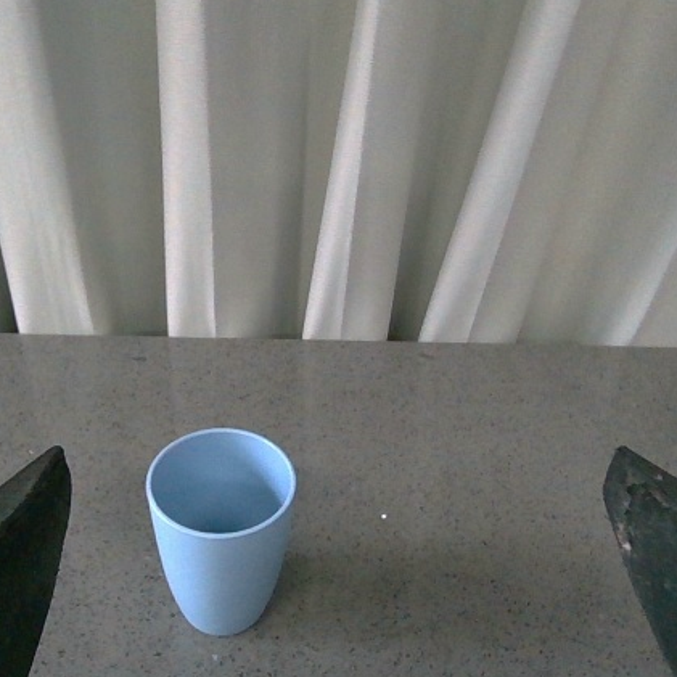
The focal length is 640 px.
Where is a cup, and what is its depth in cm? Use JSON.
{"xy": [219, 483], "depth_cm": 38.8}
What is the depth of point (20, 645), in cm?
8.4
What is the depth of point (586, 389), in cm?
59.1
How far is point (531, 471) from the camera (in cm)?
49.8
